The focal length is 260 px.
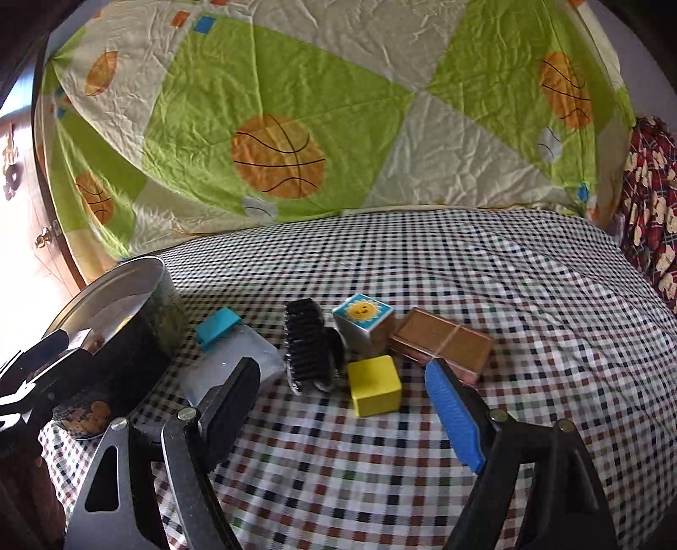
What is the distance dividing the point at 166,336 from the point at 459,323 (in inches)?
10.81

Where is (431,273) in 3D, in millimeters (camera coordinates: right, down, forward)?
(98, -19, 269)

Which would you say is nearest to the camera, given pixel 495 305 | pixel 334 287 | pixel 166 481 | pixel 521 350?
pixel 166 481

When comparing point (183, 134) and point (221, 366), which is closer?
point (221, 366)

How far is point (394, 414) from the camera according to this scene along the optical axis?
152mm

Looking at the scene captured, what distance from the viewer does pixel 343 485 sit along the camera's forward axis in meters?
0.117

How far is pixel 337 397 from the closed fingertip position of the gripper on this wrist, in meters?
0.054

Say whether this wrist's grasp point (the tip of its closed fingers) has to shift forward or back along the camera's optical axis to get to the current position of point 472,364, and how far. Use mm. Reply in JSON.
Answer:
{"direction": "forward", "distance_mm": 23}

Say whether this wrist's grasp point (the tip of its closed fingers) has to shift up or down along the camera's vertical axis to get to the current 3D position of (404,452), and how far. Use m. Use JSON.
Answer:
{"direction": "down", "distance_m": 0.059}

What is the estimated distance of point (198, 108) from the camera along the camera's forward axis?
0.312 metres

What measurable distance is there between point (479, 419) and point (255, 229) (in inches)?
19.08

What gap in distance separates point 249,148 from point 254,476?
0.436 meters

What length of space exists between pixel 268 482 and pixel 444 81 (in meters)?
0.503

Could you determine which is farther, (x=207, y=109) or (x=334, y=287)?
(x=207, y=109)

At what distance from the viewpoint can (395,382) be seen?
14.6cm

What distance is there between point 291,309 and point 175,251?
45.7cm

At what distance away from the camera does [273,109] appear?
32.3cm

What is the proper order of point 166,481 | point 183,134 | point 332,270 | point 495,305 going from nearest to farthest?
point 166,481, point 495,305, point 332,270, point 183,134

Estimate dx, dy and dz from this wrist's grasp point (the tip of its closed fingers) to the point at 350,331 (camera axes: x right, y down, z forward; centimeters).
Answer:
(0.5, -0.7, 6.3)

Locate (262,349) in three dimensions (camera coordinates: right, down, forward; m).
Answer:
(-0.059, 0.043, 0.183)

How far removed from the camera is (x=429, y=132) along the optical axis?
1.094ft

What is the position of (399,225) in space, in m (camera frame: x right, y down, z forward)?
(0.091, -0.104, 0.394)

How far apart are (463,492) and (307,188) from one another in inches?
17.21

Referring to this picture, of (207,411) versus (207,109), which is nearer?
(207,411)

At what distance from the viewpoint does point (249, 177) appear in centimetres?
39.7

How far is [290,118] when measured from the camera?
1.094 ft

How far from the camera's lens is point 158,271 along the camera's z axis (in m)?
0.298
